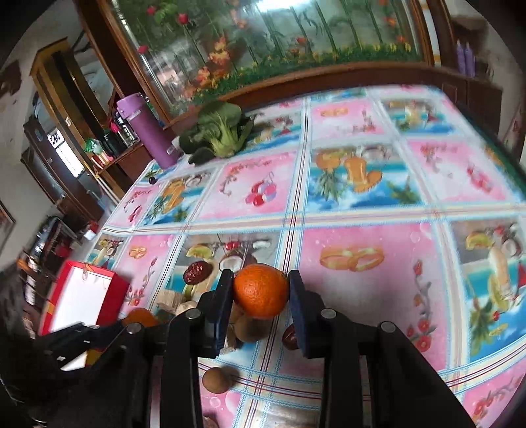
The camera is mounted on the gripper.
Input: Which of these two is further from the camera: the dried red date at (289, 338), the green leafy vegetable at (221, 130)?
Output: The green leafy vegetable.
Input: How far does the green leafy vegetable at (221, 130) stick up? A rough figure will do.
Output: 9 centimeters.
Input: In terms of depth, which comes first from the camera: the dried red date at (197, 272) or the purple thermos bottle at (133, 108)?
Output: The dried red date.
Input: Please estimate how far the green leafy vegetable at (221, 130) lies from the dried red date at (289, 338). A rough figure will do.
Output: 32 centimeters.
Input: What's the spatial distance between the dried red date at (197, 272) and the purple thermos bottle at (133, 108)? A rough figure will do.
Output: 42 centimeters.
